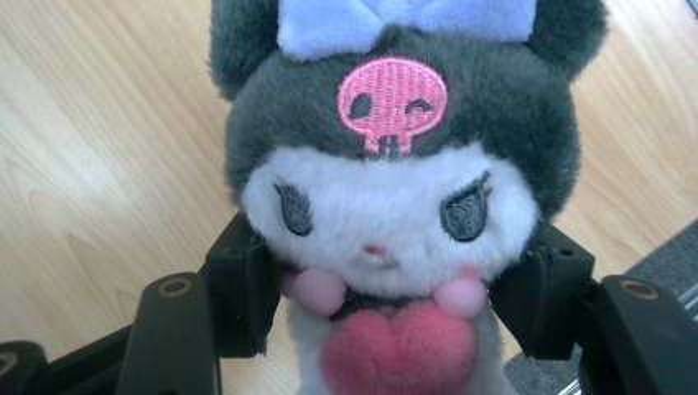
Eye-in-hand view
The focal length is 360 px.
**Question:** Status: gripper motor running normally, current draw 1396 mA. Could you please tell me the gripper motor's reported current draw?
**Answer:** The gripper motor's reported current draw is 1396 mA.

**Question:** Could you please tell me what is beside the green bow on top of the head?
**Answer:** The bow is light purple, not green; dark ears are beside it.

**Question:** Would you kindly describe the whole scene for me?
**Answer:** A plush character with a dark hood, a white face and a pink skull emblem on its forehead is seen close up between two black gripper jaws. It has a light purple bow on top and a fuzzy pink heart at its chest. Behind it is a light wood-grain surface, with a patch of grey at the right.

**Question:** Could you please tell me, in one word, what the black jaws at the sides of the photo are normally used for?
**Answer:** Gripping

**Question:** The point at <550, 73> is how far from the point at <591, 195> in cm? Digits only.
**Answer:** 27.9

